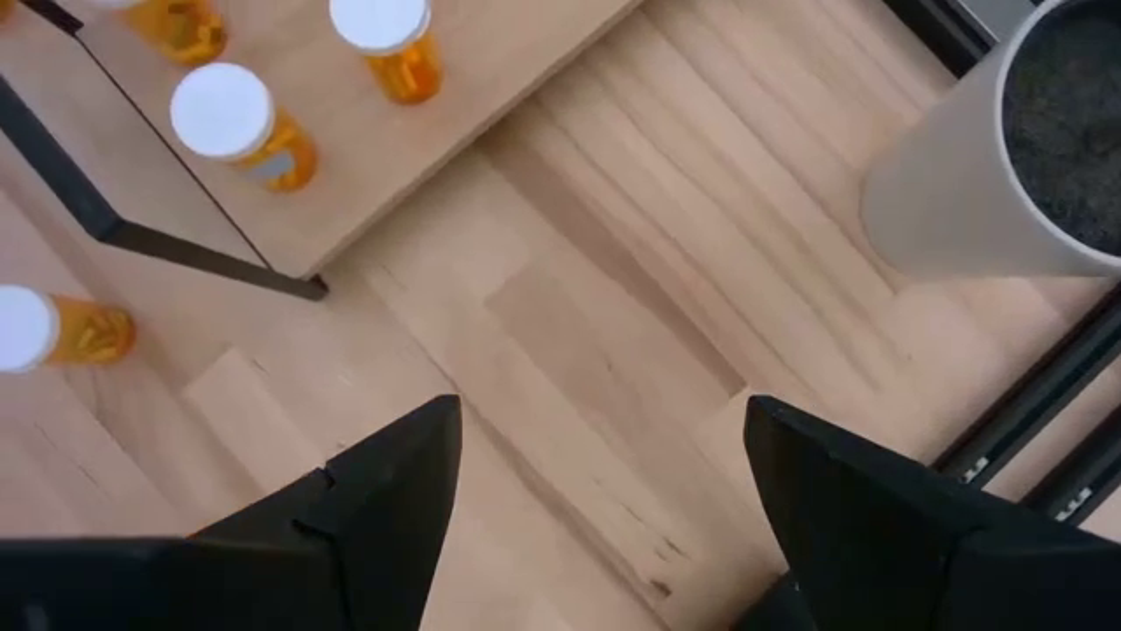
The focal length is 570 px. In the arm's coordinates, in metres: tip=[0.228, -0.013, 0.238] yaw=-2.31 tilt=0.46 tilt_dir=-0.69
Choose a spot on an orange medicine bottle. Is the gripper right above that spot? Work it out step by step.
Orange medicine bottle: pixel (232, 125)
Spot straight below the gripper: (583, 388)
Gap right in the picture ≈ -0.163 m
Gap up in the picture ≈ 0.121 m
Picture right, in the arm's axes = (cos(yaw), sin(yaw)) = (cos(-2.31), sin(-2.31)) = (-0.674, -0.739)
Picture up, in the arm's axes = (-sin(yaw), cos(yaw)) = (0.739, -0.674)
Move = gap right * picture right + gap up * picture up = -0.163 * (-0.674, -0.739) + 0.121 * (0.739, -0.674) = (0.199, 0.039) m
New position = tip + move = (0.228, -0.013) + (0.199, 0.039) = (0.427, 0.026) m
Distance to move = sqrt(0.199^2 + 0.039^2) = 0.203 m
Lined up (within 0.02 m)? 0.203 >= 0.02, so no
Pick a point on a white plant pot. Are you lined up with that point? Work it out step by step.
White plant pot: pixel (955, 225)
Spot straight below the gripper: (583, 388)
Gap right in the picture ≈ 0.187 m
Gap up in the picture ≈ 0.084 m
Picture right, in the arm's axes = (cos(yaw), sin(yaw)) = (cos(-2.31), sin(-2.31)) = (-0.674, -0.739)
Picture up, in the arm's axes = (-sin(yaw), cos(yaw)) = (0.739, -0.674)
Move = gap right * picture right + gap up * picture up = 0.187 * (-0.674, -0.739) + 0.084 * (0.739, -0.674) = (-0.064, -0.195) m
New position = tip + move = (0.228, -0.013) + (-0.064, -0.195) = (0.164, -0.208) m
Distance to move = sqrt((-0.064)^2 + (-0.195)^2) = 0.205 m
Lined up (within 0.02 m)? 0.205 >= 0.02, so no
